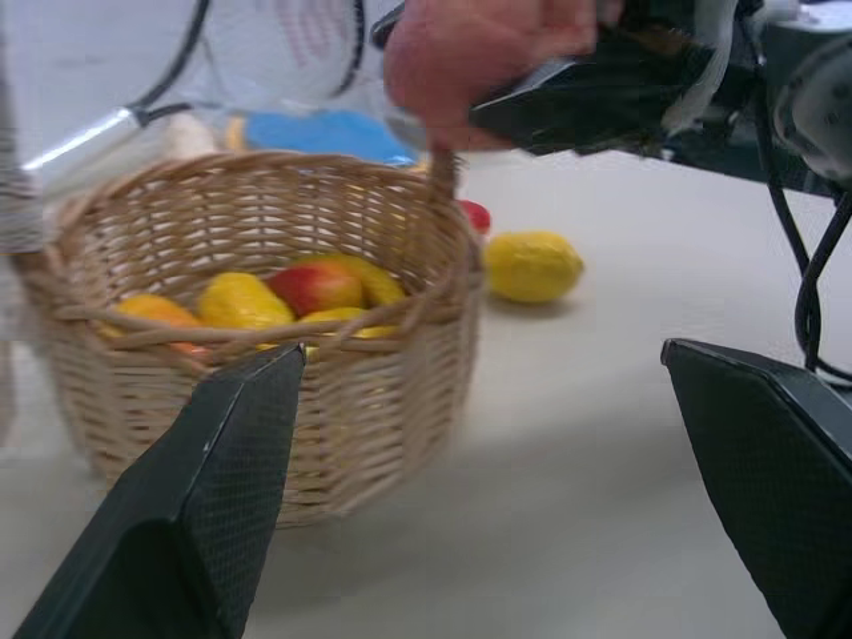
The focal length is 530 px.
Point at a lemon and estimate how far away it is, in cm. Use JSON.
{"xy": [534, 266], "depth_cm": 37.9}
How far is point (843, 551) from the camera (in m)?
0.059
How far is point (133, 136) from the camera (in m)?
0.538
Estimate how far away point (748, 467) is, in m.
0.075
